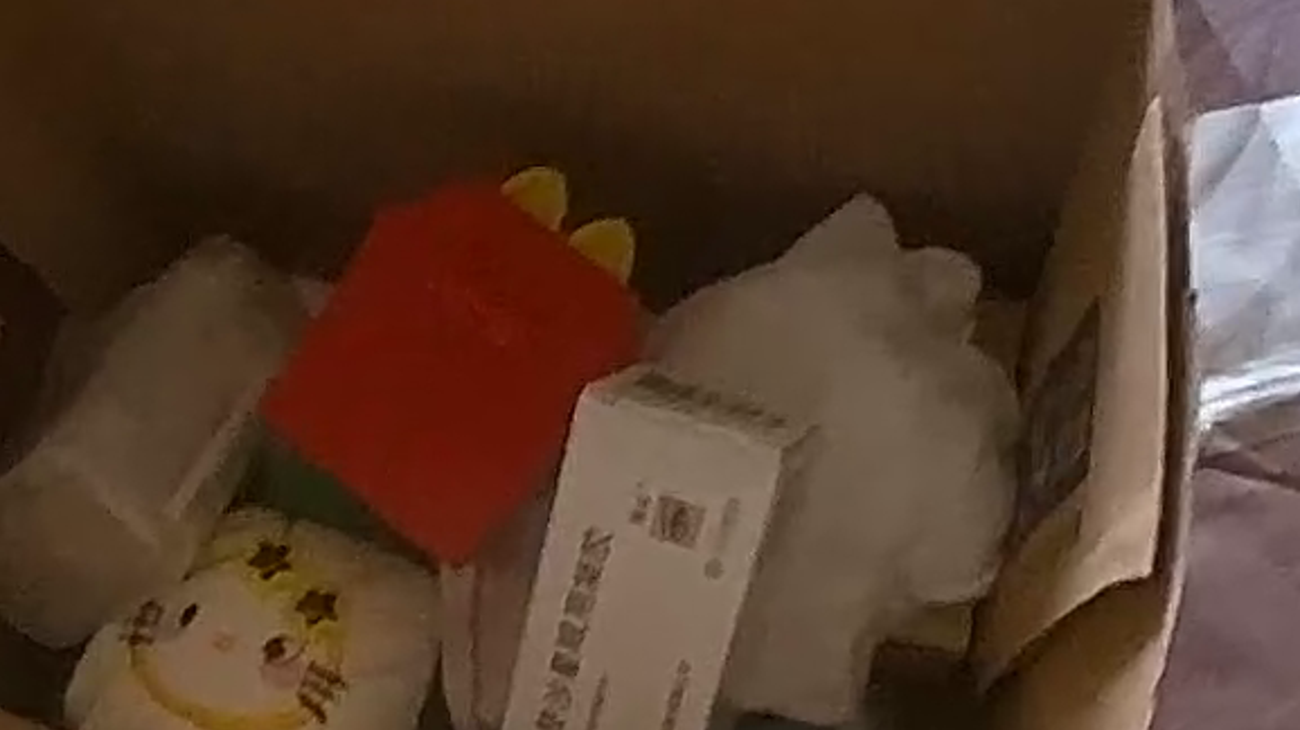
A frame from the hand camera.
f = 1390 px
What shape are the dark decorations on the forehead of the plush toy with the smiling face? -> They are shaped like stars.
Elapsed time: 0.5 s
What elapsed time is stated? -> 0.5 s
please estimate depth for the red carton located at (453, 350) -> 243 mm
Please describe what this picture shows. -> The picture shows the inside of a cardboard box holding a pale plush toy with a face, a red angular object with yellow tips behind it, a white printed carton and some whitish items.
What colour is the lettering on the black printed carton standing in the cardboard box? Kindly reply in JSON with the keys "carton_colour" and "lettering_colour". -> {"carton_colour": "white, not black", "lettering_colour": "dark grey"}
